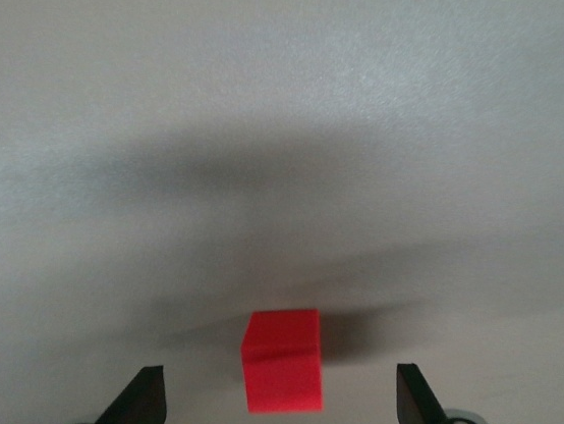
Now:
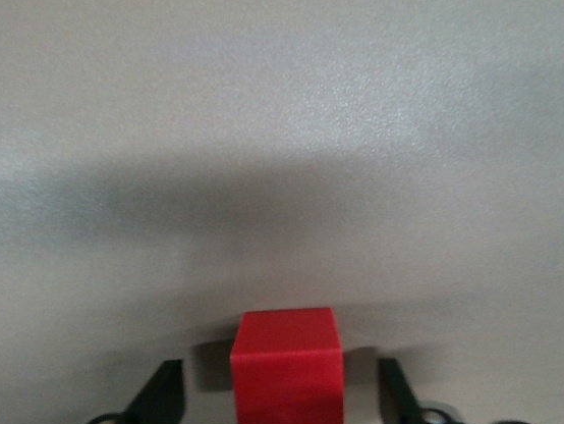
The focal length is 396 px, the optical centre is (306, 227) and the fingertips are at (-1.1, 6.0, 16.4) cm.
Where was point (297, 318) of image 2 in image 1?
[292, 315]
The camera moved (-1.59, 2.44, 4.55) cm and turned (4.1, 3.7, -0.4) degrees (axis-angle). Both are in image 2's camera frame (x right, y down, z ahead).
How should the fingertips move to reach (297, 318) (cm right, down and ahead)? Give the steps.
In image 1: (292, 315)
Lens distortion: small
Without the rotation = (292, 315) rotated by (-4.1, -3.7, 0.4) degrees = (265, 346)
Parallax in x = 265 - 297 = -32 px
Pixels from centre = 265 - 306 = -41 px
Depth = (focal length · move right - pixels from centre · move ahead) / parallax = (396 · (-1.59) - (-41) · 4.55) / (-32) = (-629.64 - (-186.55)) / (-32) = -443.09 / (-32) = 13.8 cm
Right of the camera = (x - centre x) · depth / focal length = (297 - 306) · 13.8 / 396 = -0.3 cm
Down from the camera = (y - centre y) · depth / focal length = (318 - 227) · 13.8 / 396 = 3.2 cm
From the fingertips = (right, down, depth) - fingertips = (-0.3, 3.2, 13.8) - (-1.1, 6.0, 16.4) = (0.8, -2.8, -2.6) cm
Would the fingertips close on that exact spot? no
